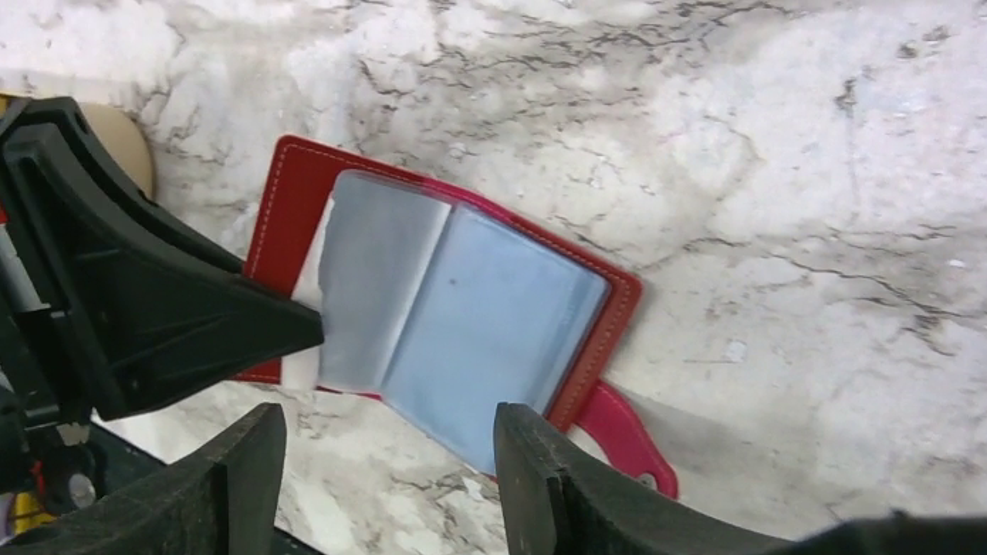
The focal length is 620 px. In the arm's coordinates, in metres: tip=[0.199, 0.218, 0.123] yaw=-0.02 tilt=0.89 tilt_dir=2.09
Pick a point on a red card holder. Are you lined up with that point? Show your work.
Red card holder: pixel (588, 405)
Going straight down, the gripper lands at: (539, 354)
Error right in the picture ≈ 0.016 m
Error up in the picture ≈ -0.020 m
Picture right, in the arm's axes = (cos(yaw), sin(yaw)) = (cos(-0.02), sin(-0.02)) = (1.000, -0.020)
Picture up, in the arm's axes = (-sin(yaw), cos(yaw)) = (0.020, 1.000)
Move = error right * picture right + error up * picture up = 0.016 * (1.000, -0.020) + (-0.020) * (0.020, 1.000) = (0.016, -0.020) m
Goal = tip + move = (0.199, 0.218) + (0.016, -0.020) = (0.215, 0.198) m
Distance to move = sqrt(0.016^2 + (-0.020)^2) = 0.026 m
Lined up (within 0.02 m)? 0.026 >= 0.02, so no
